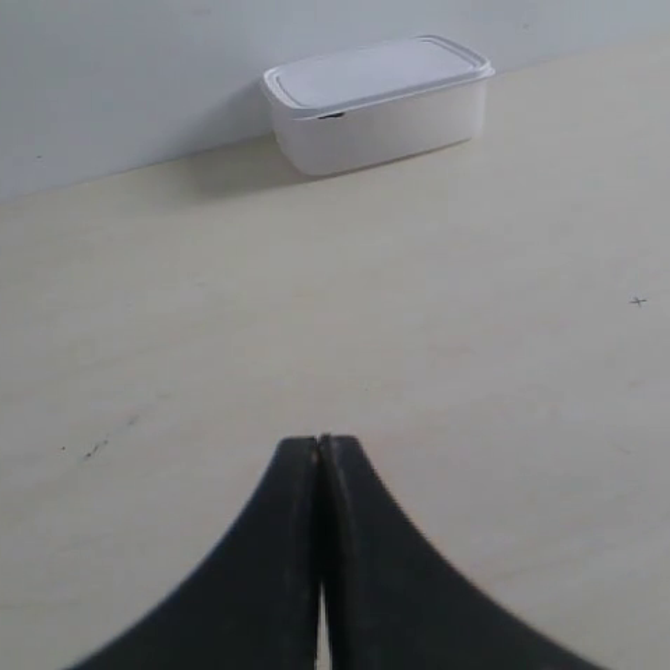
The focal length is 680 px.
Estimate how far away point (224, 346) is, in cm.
42.5
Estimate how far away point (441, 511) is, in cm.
31.0
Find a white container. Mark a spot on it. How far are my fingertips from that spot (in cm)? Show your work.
Where the fingertips would meet: at (321, 487), depth ≈ 12.0 cm
White container: at (387, 101), depth ≈ 56.3 cm
Forward = object depth - fingertip depth = 56.3 - 12.0 = 44.3 cm
Right of the fingertips ≈ 6.0 cm
Down from the fingertips ≈ -19.8 cm
Total distance = √(forward² + right² + down²) = √(44.3² + 6.0² + (-19.8)²) = 48.9 cm
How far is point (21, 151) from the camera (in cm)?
62.2
